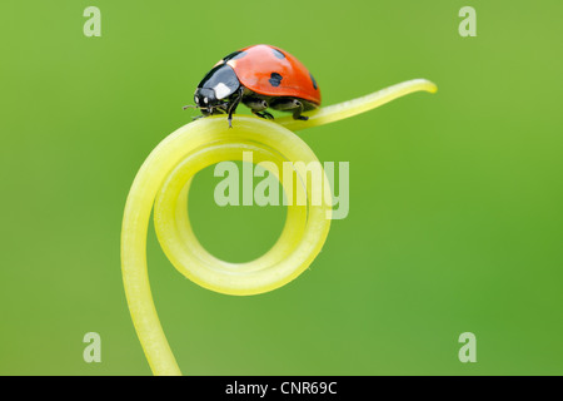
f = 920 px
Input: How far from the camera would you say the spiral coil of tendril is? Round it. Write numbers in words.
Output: Five centimetres
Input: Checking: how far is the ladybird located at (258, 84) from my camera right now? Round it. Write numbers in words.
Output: Five centimetres
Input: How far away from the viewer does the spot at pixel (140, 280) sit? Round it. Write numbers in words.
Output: Five centimetres
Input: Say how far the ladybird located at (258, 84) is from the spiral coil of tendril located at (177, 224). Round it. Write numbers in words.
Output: One centimetre
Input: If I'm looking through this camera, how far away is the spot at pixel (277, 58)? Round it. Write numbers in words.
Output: Five centimetres
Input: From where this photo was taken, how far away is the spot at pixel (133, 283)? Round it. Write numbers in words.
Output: Five centimetres
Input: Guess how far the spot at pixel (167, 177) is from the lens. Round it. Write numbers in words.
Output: Five centimetres
